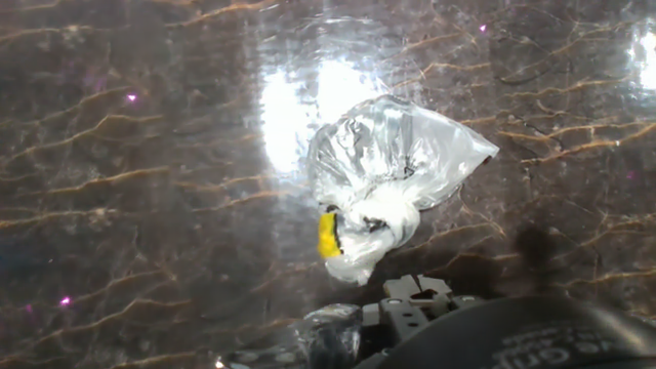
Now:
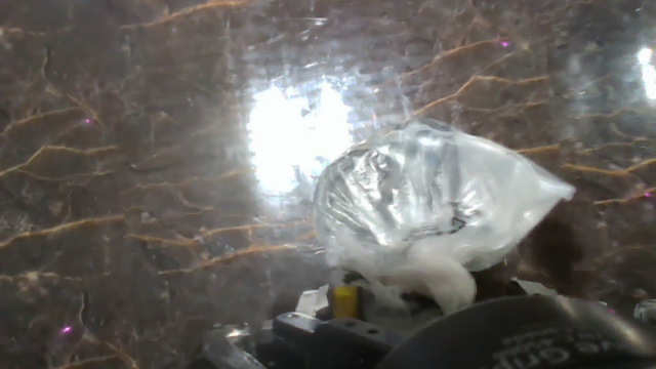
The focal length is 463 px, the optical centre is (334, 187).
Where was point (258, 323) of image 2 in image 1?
[267, 249]
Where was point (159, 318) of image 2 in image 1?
[193, 243]
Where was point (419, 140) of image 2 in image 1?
[384, 112]
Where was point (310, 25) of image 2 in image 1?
[308, 23]
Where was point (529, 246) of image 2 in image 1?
[469, 193]
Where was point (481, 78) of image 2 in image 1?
[437, 65]
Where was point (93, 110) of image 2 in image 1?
[145, 88]
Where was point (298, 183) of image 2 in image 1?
[297, 144]
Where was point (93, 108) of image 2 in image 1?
[145, 86]
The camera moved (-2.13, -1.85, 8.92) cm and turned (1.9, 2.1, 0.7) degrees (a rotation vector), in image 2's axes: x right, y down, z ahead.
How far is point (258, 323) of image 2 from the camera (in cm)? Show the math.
In image 1: (267, 249)
Lens distortion: small
Corrected for the turn = (267, 249) rotated by (-1.9, -2.1, -0.7) degrees = (250, 266)
Disparity in y = 266 − 323 = -57 px
Pixels from centre = 266 − 187 = 79 px
Depth = (focal length × move down − pixels from centre × move ahead) / disparity = (463 × (-1.85) − 79 × 8.92) / (-57) = (-856.55 − 704.68) / (-57) = -1561.23 / (-57) = 27.4 cm
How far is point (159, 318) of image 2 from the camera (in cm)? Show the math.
In image 1: (193, 243)
Lens distortion: small
Corrected for the turn = (193, 243) rotated by (-1.9, -2.1, -0.7) degrees = (174, 261)
Disparity in y = 261 − 318 = -57 px
Pixels from centre = 261 − 187 = 74 px
Depth = (focal length × move down − pixels from centre × move ahead) / disparity = (463 × (-1.85) − 74 × 8.92) / (-57) = (-856.55 − 660.08) / (-57) = -1516.63 / (-57) = 26.6 cm
